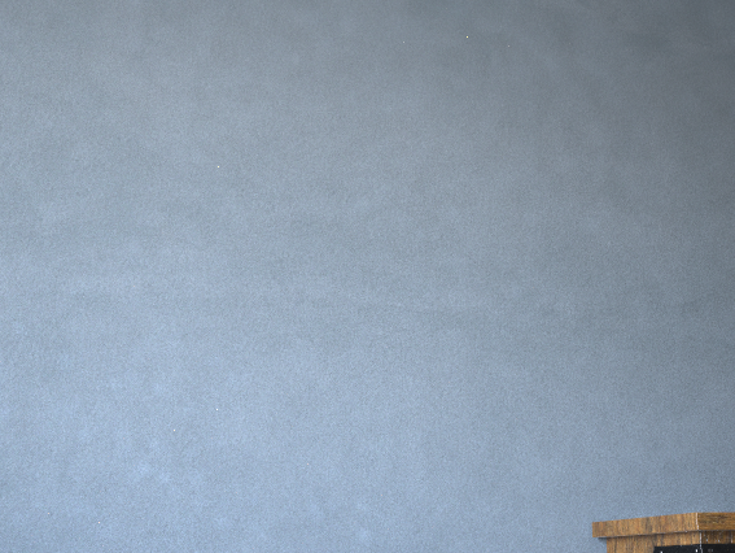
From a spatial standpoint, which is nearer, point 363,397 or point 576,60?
point 363,397

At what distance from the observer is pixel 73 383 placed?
255 cm

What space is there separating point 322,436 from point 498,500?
0.48 metres

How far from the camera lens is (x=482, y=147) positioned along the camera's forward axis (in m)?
3.07

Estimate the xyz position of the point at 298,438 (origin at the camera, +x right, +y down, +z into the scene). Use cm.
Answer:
(-16, 38, 270)

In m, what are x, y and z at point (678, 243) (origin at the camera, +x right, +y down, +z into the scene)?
(0.88, -0.10, 3.22)

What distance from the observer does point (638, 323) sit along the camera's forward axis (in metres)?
3.11

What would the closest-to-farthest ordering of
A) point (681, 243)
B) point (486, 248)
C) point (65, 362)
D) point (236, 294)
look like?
point (65, 362), point (236, 294), point (486, 248), point (681, 243)

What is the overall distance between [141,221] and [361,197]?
1.79 feet

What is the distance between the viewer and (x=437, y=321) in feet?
9.50

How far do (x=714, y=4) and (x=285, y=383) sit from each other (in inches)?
71.3

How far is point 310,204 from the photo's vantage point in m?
2.85

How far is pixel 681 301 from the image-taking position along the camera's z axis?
125 inches

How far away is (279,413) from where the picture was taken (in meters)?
2.70

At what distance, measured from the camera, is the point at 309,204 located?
9.35 feet

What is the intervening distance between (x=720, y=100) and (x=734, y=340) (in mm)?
730

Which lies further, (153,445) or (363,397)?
(363,397)

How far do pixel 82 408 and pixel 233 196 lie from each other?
2.01ft

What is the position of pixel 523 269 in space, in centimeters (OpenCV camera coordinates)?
(41, -2, 302)

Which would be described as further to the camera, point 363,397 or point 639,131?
point 639,131

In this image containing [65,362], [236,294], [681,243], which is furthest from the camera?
[681,243]

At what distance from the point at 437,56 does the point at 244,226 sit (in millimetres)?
731

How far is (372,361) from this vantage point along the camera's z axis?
281 cm
